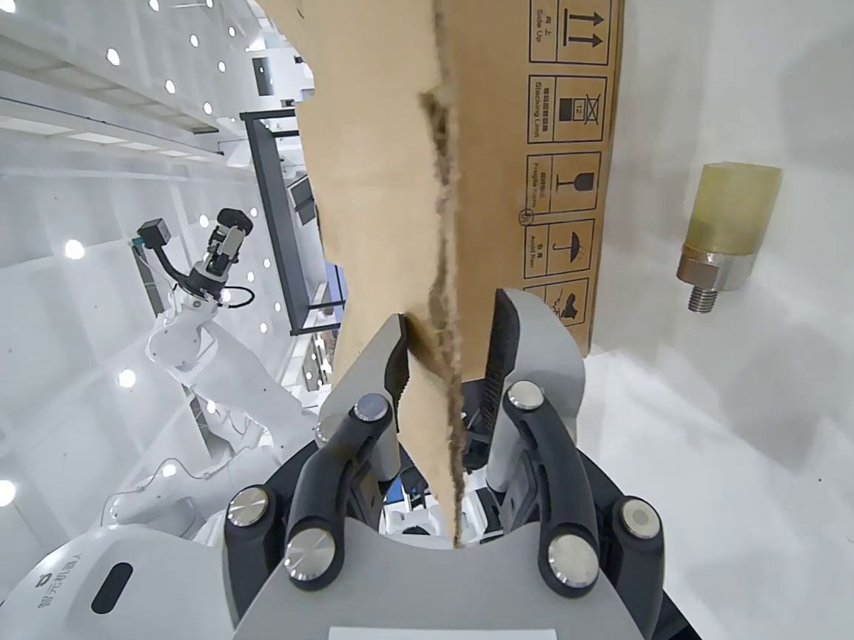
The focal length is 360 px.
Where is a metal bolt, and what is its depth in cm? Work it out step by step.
Pixel: (730, 224)
Opposite edges: (688, 227), (760, 246)
Apparent size = √((760 − 688)² + (246 − 227)²) = 74 px
True size ≈ 2.6 cm
Distance from the camera = focal length × true size / apparent size = 360 × 2.6 / 74 = 12.6 cm
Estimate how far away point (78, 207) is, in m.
3.625
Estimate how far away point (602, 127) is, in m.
0.192
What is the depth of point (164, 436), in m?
4.424
